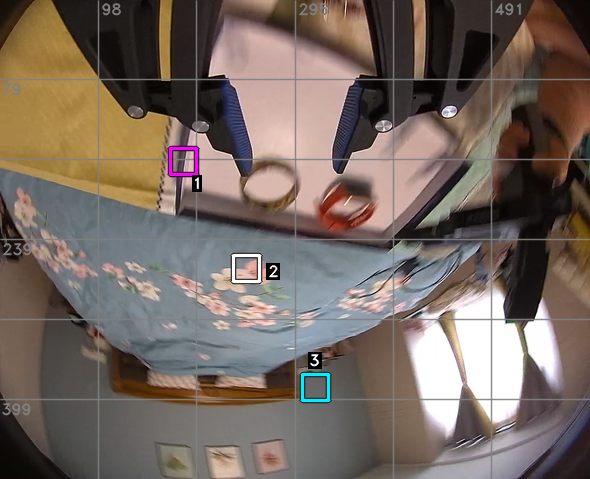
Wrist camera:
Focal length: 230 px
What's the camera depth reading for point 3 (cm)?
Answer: 204.9 cm
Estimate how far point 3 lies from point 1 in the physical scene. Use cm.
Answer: 267.5 cm
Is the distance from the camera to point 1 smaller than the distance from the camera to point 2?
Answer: Yes
